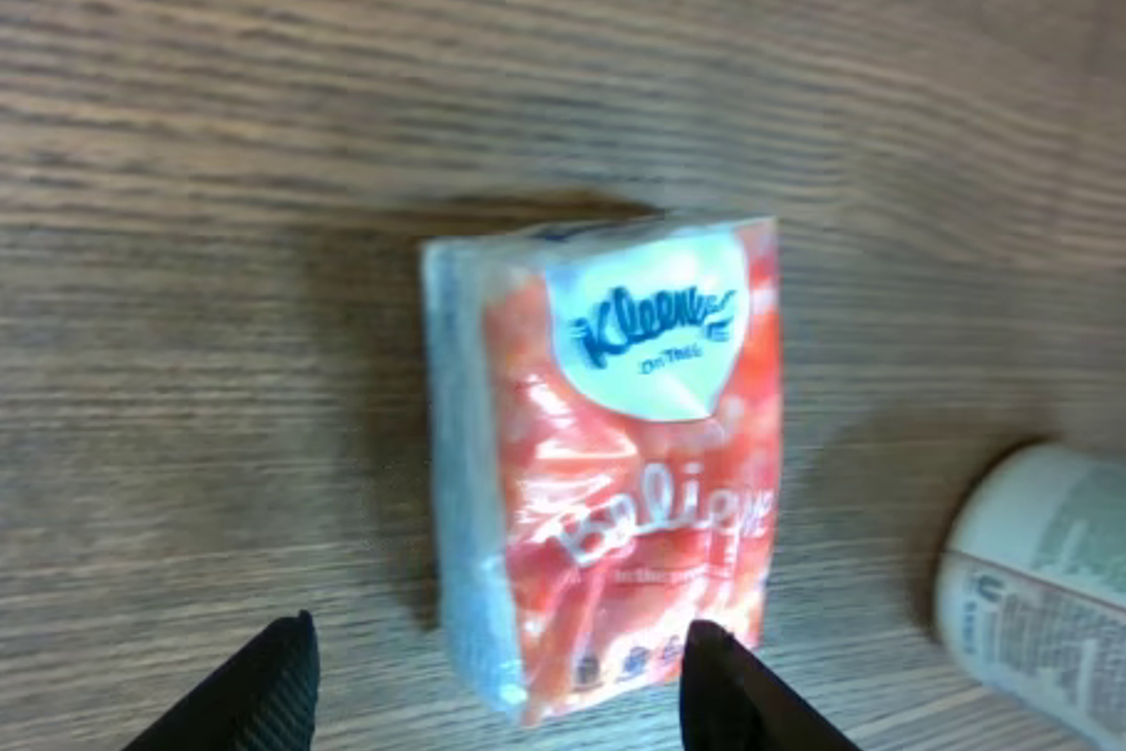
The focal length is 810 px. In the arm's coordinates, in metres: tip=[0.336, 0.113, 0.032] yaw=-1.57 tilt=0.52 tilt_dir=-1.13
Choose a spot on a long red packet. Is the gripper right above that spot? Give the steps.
Long red packet: pixel (601, 323)
Going straight down, the gripper lands at: (375, 522)
Offset right in the image ~ 0.023 m
Offset up in the image ~ 0.036 m
Image right, in the arm's axes = (cos(yaw), sin(yaw)) = (cos(-1.57), sin(-1.57)) = (0.001, -1.000)
Image up, in the arm's axes = (-sin(yaw), cos(yaw)) = (1.000, 0.001)
Move = offset right * image right + offset up * image up = 0.023 * (0.001, -1.000) + 0.036 * (1.000, 0.001) = (0.036, -0.023) m
Goal = tip + move = (0.336, 0.113) + (0.036, -0.023) = (0.372, 0.090) m
Length of the move = sqrt(0.036**2 + (-0.023)**2) = 0.043 m
Lined up (within 0.02 m)? 0.043 >= 0.02, so no
